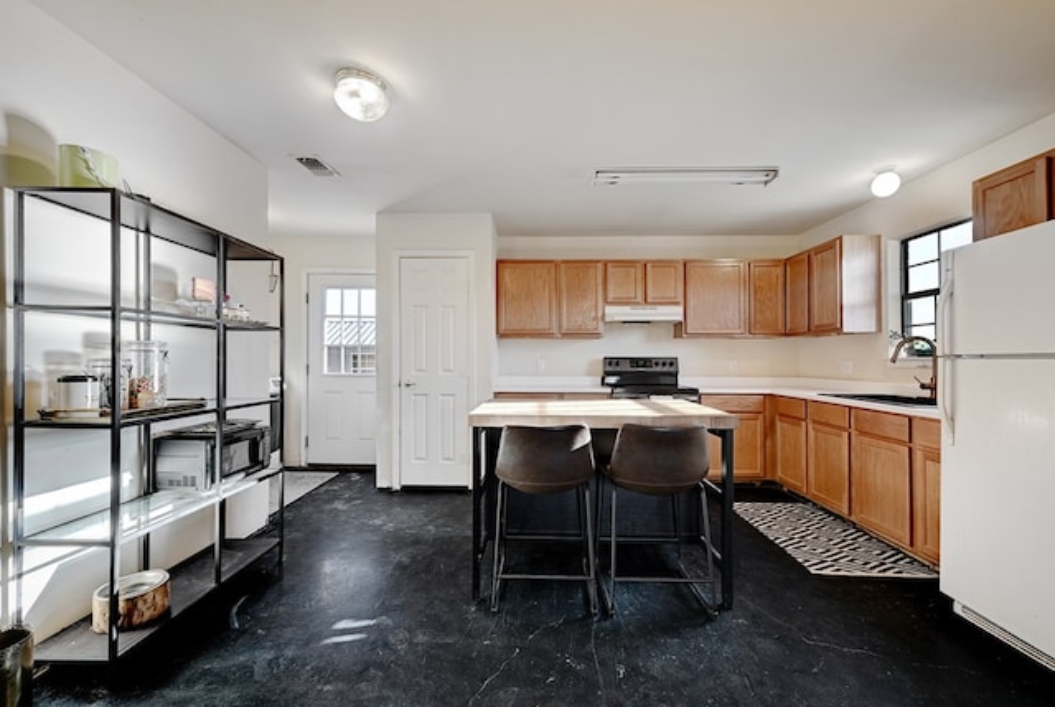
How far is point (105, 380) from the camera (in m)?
1.854
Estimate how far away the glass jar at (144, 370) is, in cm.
205.9
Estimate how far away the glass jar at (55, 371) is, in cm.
178.5
